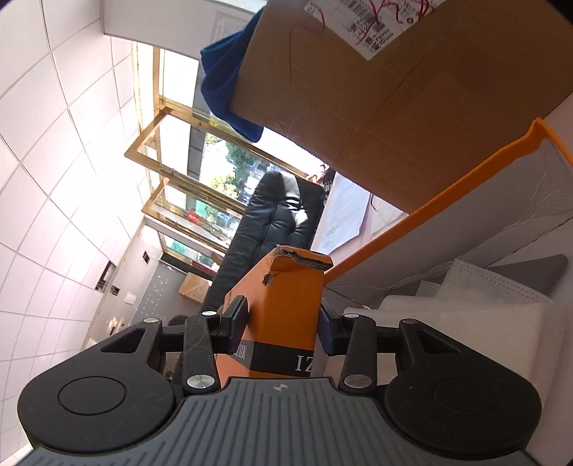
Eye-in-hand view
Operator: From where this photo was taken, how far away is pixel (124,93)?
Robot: It's 2.215 metres away.
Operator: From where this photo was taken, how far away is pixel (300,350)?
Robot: It's 0.109 metres away.
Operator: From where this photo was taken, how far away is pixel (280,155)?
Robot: It's 2.684 metres away.
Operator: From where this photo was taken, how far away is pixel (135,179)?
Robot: It's 3.735 metres away.
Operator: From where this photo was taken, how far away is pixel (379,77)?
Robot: It's 0.198 metres away.
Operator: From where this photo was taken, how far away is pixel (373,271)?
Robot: It's 0.273 metres away.
